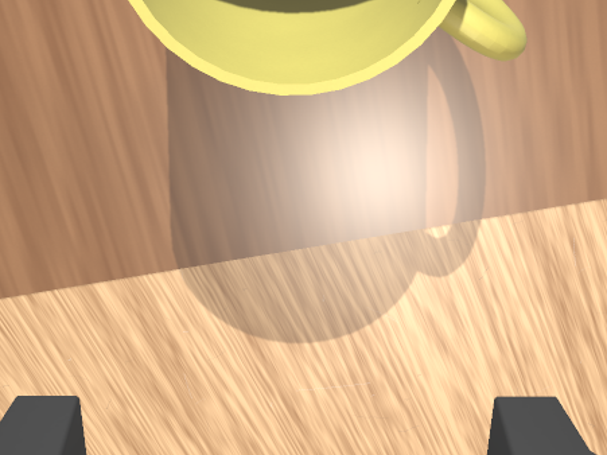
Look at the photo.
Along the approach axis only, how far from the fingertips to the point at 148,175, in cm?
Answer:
I'd say 22.6 cm.
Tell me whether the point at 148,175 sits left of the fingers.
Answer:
Yes.
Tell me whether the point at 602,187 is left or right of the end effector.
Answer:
The answer is right.
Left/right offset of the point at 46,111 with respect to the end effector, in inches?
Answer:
I'd say 3.6 in left.
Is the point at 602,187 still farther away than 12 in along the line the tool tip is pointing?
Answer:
No.
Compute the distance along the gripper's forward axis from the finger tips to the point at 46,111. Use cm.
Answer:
About 22.6 cm.
